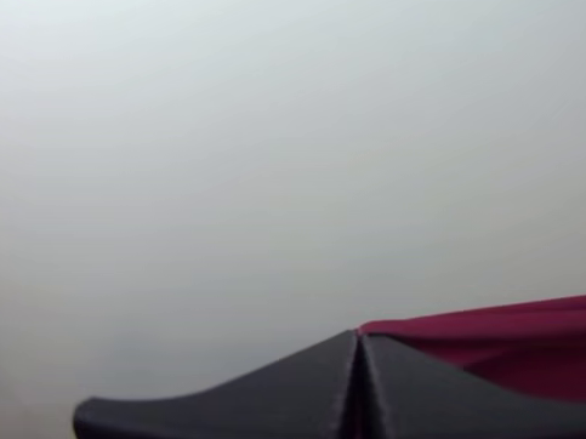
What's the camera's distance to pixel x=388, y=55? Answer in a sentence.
The depth is 57.8 centimetres.

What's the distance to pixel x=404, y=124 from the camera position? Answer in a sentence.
I'd say 59.6 centimetres.

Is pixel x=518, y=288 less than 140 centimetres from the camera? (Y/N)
Y

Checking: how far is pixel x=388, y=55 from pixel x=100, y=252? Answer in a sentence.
They're about 52.4 centimetres apart.

